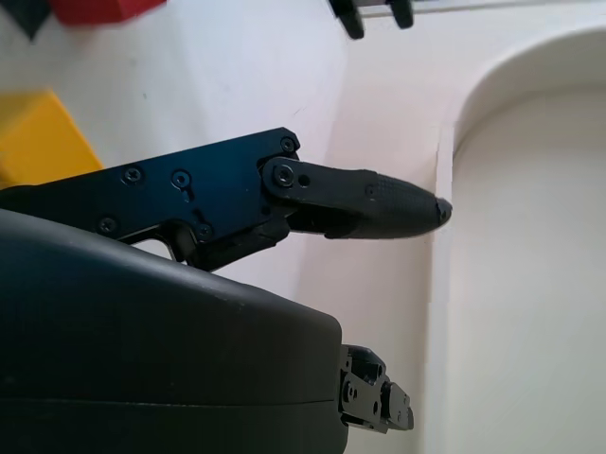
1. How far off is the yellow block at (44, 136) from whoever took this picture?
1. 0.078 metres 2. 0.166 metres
2.
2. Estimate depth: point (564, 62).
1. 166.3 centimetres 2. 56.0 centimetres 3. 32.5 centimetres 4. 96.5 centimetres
4.
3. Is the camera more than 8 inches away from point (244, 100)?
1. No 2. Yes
2.
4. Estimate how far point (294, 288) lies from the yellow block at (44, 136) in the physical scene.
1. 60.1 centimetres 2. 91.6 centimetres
1.
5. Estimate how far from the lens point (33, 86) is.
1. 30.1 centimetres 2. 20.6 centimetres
2.
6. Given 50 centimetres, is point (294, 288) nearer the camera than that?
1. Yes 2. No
2.
